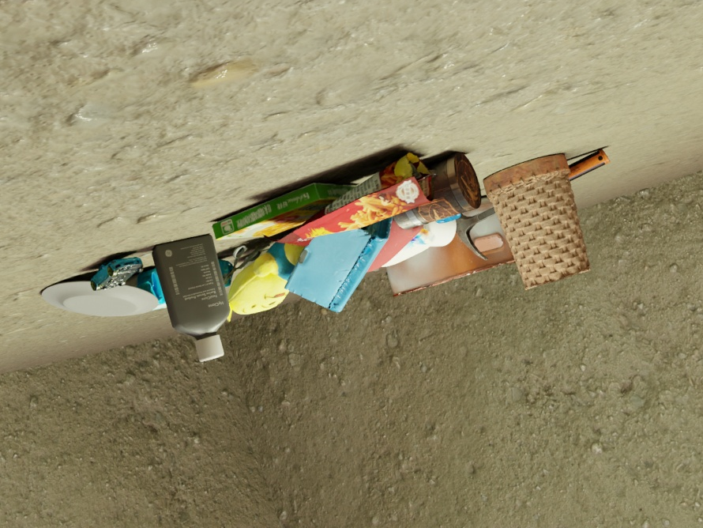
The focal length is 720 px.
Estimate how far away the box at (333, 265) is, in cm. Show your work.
Opposite edges: (390, 218), (332, 311)
True size ≈ 17.8 cm
Apparent size = √((390 − 332)² + (311 − 218)²) = 110 px
Distance = focal length × true size / apparent size = 720 × 17.8 / 110 = 116.5 cm
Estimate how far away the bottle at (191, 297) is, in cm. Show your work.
Opposite edges: (180, 239), (213, 359)
True size ≈ 17.9 cm
Apparent size = √((213 − 180)² + (359 − 239)²) = 124 px
Distance = focal length × true size / apparent size = 720 × 17.9 / 124 = 103.9 cm
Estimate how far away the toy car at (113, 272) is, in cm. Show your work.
Opposite edges: (90, 280), (143, 267)
True size ≈ 7.8 cm
Apparent size = √((143 − 90)² + (280 − 267)²) = 55 px
Distance = focal length × true size / apparent size = 720 × 7.8 / 55 = 102.1 cm
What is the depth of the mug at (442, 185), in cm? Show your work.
Opposite edges: (393, 217), (480, 188)
True size ≈ 12.5 cm
Apparent size = √((480 − 393)² + (217 − 188)²) = 92 px
Distance = focal length × true size / apparent size = 720 × 12.5 / 92 = 97.8 cm
